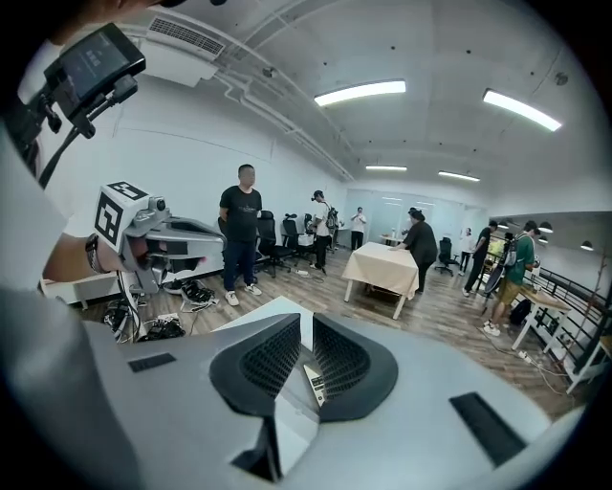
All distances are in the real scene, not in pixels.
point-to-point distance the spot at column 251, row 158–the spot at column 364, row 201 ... 4.4 m
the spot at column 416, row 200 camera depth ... 4.2 m
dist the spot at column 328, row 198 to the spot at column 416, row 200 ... 3.2 m
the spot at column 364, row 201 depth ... 5.3 m
